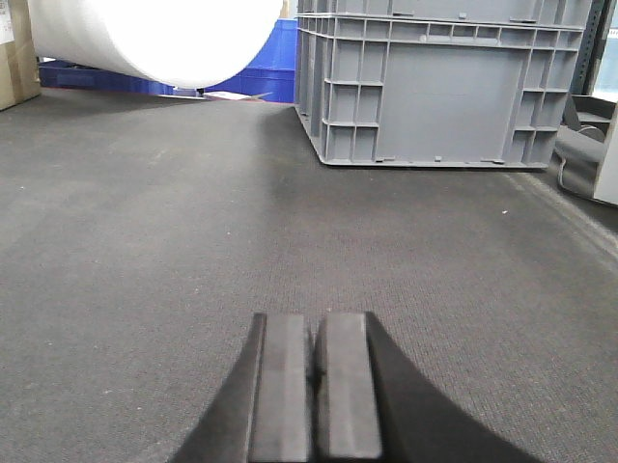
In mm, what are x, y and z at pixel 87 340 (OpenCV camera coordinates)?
(-165, 95, 359)

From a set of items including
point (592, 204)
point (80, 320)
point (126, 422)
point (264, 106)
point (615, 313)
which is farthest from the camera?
point (264, 106)

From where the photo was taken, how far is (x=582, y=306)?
440 millimetres

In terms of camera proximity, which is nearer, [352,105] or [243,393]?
[243,393]

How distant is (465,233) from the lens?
0.58 meters

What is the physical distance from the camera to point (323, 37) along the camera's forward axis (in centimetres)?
79.2

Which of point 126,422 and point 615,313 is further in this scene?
point 615,313

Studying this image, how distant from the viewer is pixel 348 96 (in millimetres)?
754

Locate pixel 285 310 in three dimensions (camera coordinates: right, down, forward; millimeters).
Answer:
(-20, 83, 412)

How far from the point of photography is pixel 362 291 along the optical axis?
1.467ft

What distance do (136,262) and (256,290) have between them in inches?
5.04

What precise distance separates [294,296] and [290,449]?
36.5 cm

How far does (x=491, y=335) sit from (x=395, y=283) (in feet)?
0.34

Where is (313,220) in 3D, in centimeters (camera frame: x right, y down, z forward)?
(0.6, 0.7, 59.5)

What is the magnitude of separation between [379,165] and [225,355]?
528mm

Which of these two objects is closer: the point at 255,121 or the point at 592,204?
the point at 592,204

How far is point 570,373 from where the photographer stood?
0.35m

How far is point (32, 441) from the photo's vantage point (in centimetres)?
27.6

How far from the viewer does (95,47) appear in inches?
43.27

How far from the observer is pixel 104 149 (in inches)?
32.30

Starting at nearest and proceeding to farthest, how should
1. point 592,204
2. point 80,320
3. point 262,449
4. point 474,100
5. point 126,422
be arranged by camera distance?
point 262,449
point 126,422
point 80,320
point 592,204
point 474,100

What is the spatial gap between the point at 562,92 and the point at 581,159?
0.21 metres

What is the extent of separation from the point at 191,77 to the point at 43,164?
0.56 metres
